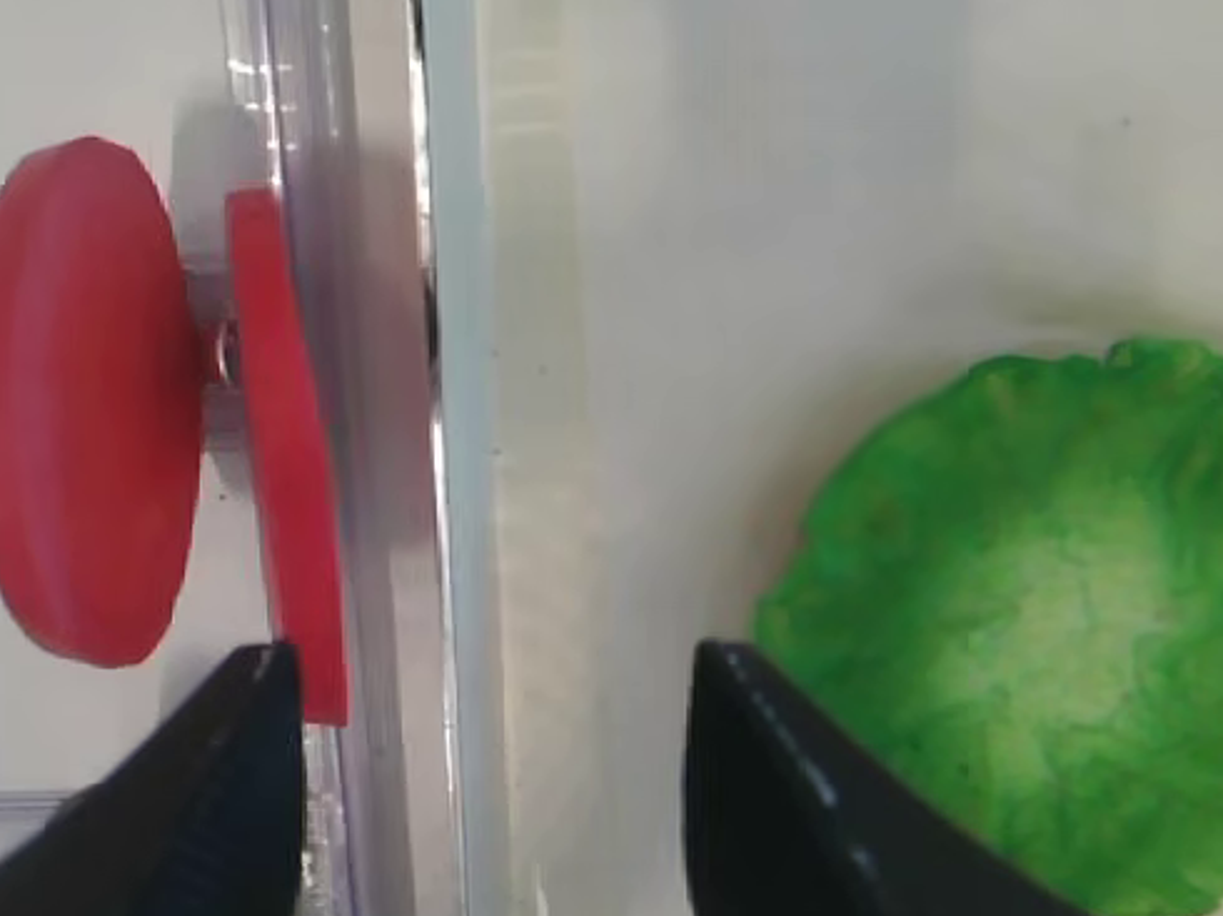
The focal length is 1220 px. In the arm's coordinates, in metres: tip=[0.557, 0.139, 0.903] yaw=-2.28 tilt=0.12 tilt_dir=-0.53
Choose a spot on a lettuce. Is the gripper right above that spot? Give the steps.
Lettuce: pixel (1029, 595)
Going straight down, the gripper lands at: (499, 394)
Error right in the image: about 0.095 m
Error up in the image: about -0.033 m
Image right, in the arm's axes = (cos(yaw), sin(yaw)) = (cos(-2.28), sin(-2.28)) = (-0.651, -0.759)
Image up, in the arm's axes = (-sin(yaw), cos(yaw)) = (0.759, -0.651)
Move = error right * image right + error up * image up = 0.095 * (-0.651, -0.759) + (-0.033) * (0.759, -0.651) = (-0.087, -0.051) m
Target = tip + move = (0.557, 0.139) + (-0.087, -0.051) = (0.470, 0.088) m
Length of the move = sqrt((-0.087)^2 + (-0.051)^2) = 0.101 m
Lined up (within 0.02 m)? 0.101 >= 0.02, so no
